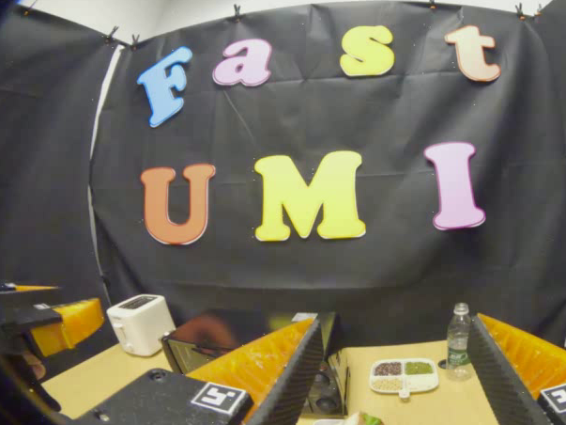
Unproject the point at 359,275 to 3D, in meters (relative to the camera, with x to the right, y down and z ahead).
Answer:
(0.229, 0.224, 0.891)

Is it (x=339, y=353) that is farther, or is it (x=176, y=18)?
(x=176, y=18)

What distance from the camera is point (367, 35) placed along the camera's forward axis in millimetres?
889

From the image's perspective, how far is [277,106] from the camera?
0.978 metres

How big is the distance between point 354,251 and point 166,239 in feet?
2.138

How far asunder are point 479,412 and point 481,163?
80.2 centimetres

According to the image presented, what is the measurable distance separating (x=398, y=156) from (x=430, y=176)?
12.3cm

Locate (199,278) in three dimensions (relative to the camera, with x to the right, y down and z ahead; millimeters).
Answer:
(-303, 253, 1004)

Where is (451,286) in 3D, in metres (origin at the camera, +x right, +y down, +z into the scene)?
(0.508, 0.273, 0.811)

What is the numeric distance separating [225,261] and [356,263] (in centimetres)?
42.9

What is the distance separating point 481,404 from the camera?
1.245ft

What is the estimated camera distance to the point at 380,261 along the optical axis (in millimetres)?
873

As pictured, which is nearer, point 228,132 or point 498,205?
point 498,205

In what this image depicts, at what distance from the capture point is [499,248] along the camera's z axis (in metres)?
0.766

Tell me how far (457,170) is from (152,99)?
45.73 inches

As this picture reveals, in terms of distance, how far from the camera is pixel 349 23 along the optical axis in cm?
90.7

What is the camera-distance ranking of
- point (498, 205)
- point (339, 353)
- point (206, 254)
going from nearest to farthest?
point (339, 353)
point (498, 205)
point (206, 254)

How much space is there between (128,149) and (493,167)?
129.4 centimetres

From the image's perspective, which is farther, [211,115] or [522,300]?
[211,115]

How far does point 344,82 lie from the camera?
0.914m

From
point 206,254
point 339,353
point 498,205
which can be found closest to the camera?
point 339,353

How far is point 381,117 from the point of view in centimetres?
88.5

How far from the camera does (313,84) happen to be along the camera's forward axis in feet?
3.090
